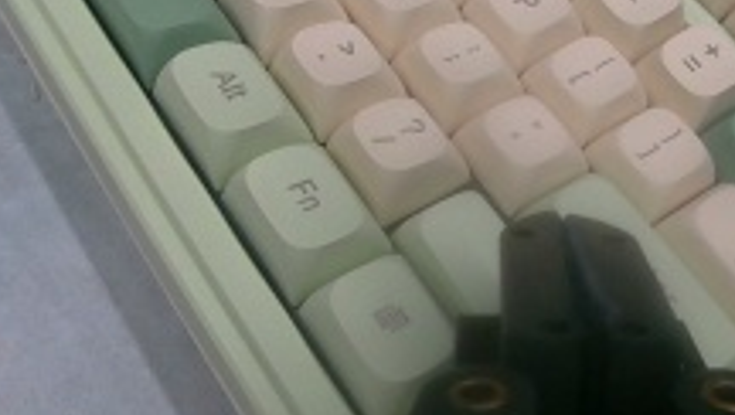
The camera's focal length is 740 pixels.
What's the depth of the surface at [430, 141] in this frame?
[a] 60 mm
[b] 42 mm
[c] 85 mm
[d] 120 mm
[d] 120 mm
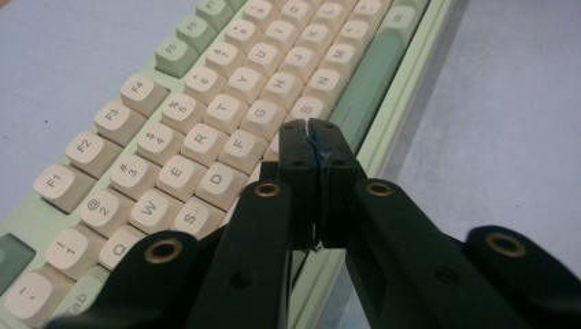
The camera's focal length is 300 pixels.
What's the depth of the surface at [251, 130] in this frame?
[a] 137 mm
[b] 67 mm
[a] 137 mm
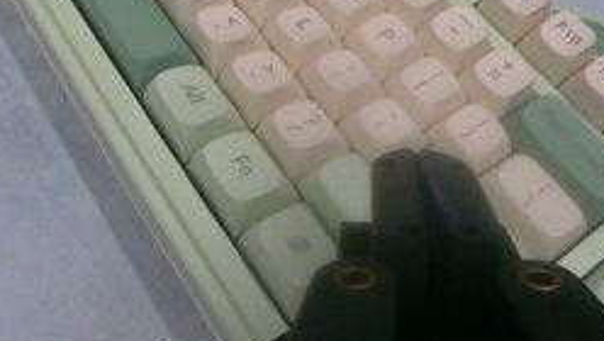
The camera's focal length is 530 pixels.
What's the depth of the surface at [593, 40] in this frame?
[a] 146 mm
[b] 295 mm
[a] 146 mm
